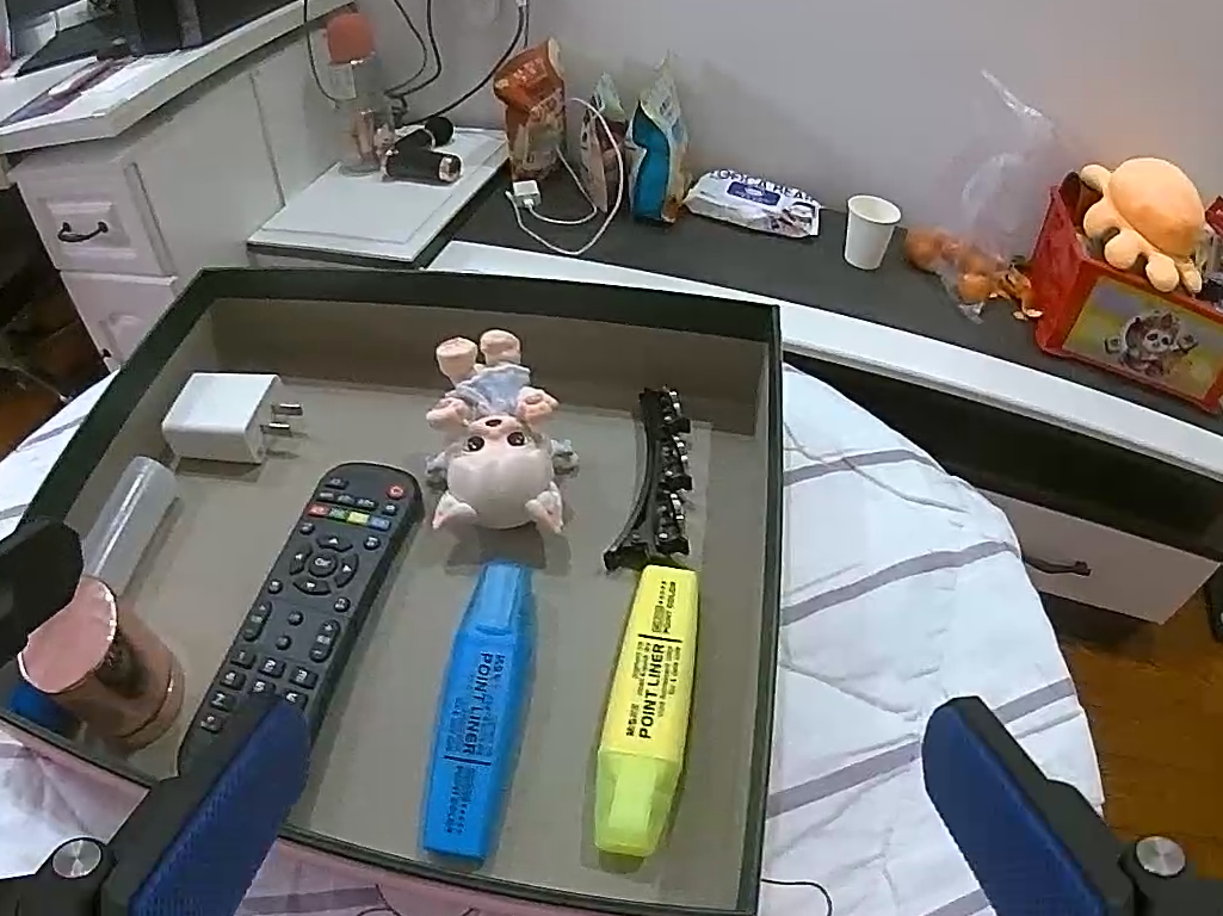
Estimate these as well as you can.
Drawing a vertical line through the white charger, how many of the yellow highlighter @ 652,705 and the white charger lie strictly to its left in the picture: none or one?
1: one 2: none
2
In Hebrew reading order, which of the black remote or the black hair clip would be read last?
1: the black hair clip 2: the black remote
2
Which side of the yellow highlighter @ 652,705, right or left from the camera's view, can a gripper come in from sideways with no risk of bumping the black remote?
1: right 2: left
1
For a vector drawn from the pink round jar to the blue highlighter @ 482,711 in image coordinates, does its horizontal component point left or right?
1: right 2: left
1
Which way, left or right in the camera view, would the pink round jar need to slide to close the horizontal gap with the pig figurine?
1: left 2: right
2
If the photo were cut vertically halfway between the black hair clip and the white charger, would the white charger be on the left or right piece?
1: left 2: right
1
